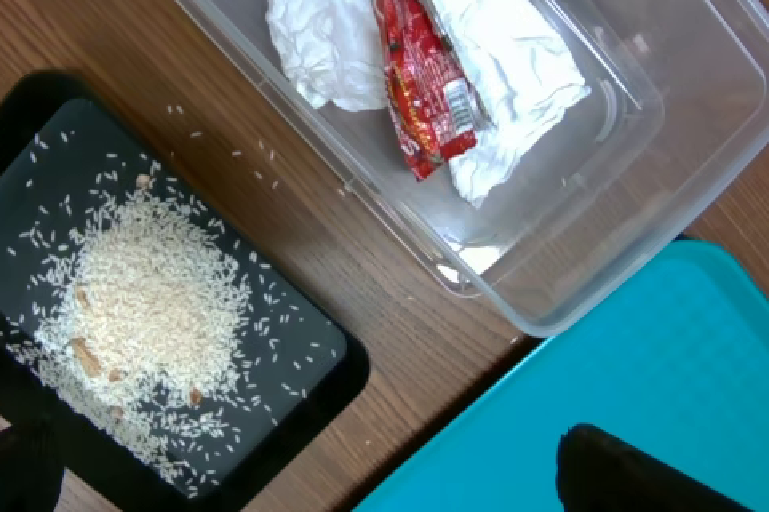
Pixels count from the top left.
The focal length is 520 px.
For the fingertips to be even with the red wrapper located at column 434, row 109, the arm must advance 10.1 in.
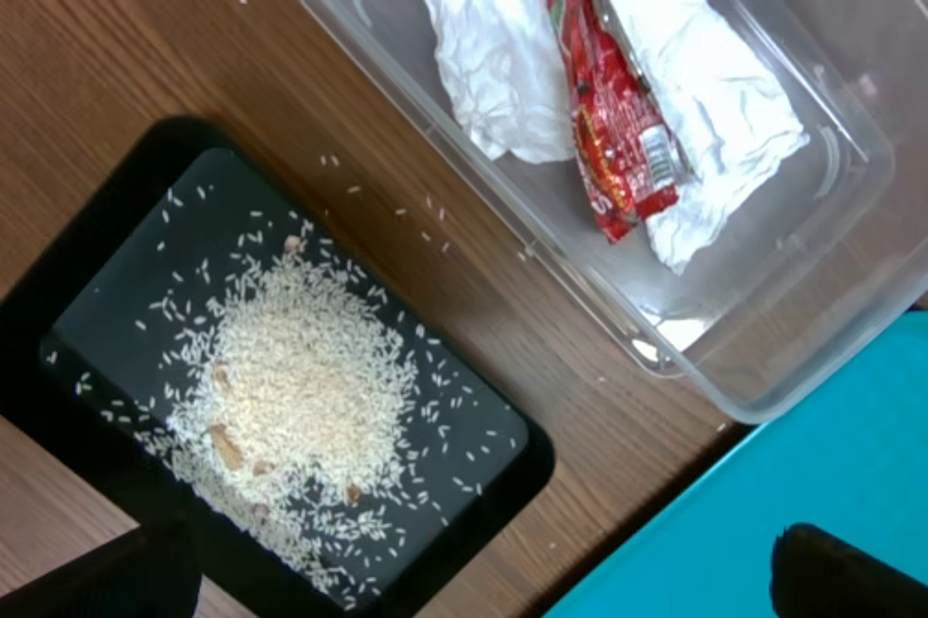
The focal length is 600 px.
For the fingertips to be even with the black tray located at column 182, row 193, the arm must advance 10.2 in.
